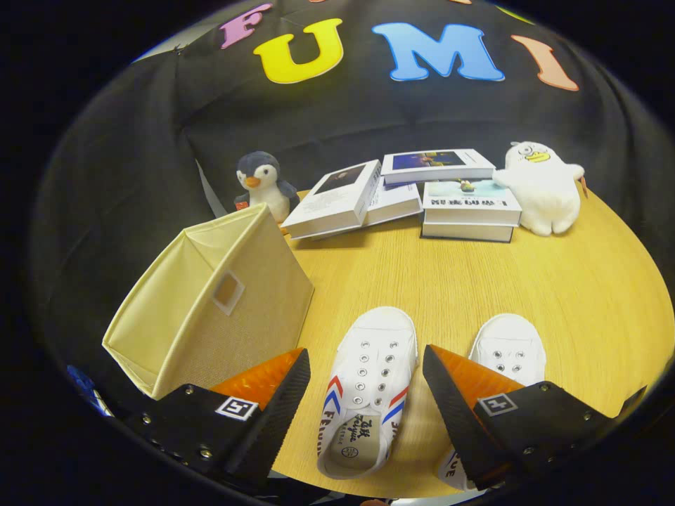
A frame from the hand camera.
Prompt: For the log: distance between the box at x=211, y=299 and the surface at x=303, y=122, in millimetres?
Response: ~753 mm

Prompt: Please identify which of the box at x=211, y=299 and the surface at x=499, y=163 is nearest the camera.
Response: the box at x=211, y=299

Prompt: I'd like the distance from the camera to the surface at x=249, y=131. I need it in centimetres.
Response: ~73.8 cm

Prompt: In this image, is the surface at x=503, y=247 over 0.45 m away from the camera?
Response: no

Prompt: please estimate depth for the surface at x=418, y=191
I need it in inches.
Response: ~17.3 in

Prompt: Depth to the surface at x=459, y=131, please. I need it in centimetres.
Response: ~53.9 cm

